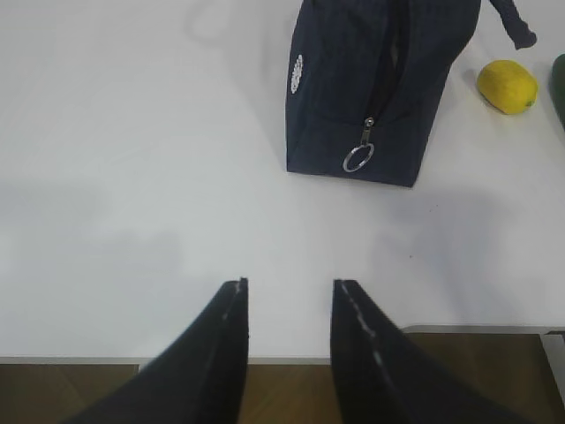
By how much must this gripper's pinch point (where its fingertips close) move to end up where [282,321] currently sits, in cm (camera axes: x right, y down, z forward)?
(-0.3, 4.4, 16.0)

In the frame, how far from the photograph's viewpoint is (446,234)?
325 millimetres

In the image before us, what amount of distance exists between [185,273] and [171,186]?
0.240 feet

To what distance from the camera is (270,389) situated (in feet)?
0.864

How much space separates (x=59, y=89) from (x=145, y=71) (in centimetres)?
7.5

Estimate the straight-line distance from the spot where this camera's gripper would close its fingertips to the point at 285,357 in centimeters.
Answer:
16.1

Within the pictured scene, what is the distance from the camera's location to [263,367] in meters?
0.268

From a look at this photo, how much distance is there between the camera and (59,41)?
0.420 metres

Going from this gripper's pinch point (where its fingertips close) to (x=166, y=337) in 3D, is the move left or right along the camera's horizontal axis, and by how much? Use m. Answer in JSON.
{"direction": "left", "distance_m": 0.075}

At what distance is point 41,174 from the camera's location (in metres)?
0.334

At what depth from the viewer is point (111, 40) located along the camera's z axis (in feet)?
1.391

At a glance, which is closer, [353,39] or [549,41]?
[353,39]

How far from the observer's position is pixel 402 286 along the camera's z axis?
0.299 metres

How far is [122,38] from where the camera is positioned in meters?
0.425

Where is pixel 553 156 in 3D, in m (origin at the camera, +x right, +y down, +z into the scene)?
(0.234, -0.035, 0.378)

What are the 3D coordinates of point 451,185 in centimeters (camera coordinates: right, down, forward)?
(13.6, -1.0, 35.2)

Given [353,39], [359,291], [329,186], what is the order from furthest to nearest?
1. [329,186]
2. [353,39]
3. [359,291]

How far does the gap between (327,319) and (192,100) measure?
8.71 inches

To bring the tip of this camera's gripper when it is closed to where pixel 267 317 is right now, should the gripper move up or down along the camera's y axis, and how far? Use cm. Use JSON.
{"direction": "down", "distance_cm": 4.2}

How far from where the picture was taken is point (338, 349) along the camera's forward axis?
0.107m

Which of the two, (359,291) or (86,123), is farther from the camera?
(86,123)

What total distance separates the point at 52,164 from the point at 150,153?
2.90 inches

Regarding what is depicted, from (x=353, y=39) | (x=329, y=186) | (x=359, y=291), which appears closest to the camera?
(x=359, y=291)

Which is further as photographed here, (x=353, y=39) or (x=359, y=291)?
(x=353, y=39)

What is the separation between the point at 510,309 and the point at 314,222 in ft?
0.478

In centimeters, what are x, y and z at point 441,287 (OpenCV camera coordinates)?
(11.0, 6.2, 30.2)

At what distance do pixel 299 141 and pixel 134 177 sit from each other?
5.20 inches
